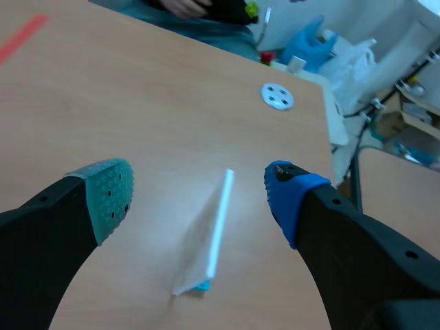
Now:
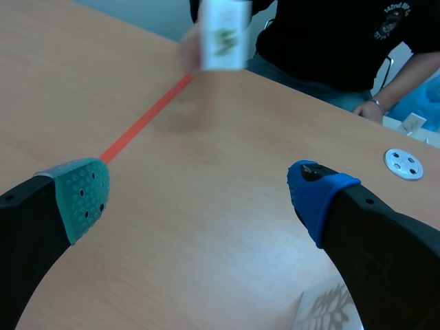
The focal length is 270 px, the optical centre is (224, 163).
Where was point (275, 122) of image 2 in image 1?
[150, 65]
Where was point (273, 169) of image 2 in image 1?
[151, 113]
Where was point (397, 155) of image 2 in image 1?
[271, 89]
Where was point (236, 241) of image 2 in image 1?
hidden
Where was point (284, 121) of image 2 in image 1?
[161, 63]
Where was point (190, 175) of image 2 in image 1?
[53, 130]
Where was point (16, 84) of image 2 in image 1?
out of view
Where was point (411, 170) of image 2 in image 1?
[283, 101]
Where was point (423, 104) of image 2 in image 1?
[303, 48]
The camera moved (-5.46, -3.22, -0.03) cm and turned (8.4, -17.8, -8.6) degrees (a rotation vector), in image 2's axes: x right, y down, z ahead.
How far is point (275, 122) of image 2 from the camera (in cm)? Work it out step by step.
In image 1: (150, 65)
Lens distortion: small
Without the rotation = (150, 65) rotated by (-8.4, 17.8, 8.6) degrees = (248, 107)
Disparity in x = 248 − 275 = -27 px
Pixels from centre = 248 − 224 = 24 px
Depth = (focal length × move right − pixels from centre × move ahead) / disparity = (270 × (-5.46) − 24 × (-0.03)) / (-27) = (-1474.2 − (-0.72)) / (-27) = -1473.48 / (-27) = 54.6 cm
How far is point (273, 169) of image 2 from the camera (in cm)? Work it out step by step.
In image 1: (151, 113)
Lens distortion: small
Without the rotation = (151, 113) rotated by (-8.4, 17.8, 8.6) degrees = (242, 151)
Disparity in x = 242 − 273 = -31 px
Pixels from centre = 242 − 224 = 18 px
Depth = (focal length × move right − pixels from centre × move ahead) / disparity = (270 × (-5.46) − 18 × (-0.03)) / (-31) = (-1474.2 − (-0.54)) / (-31) = -1473.66 / (-31) = 47.5 cm
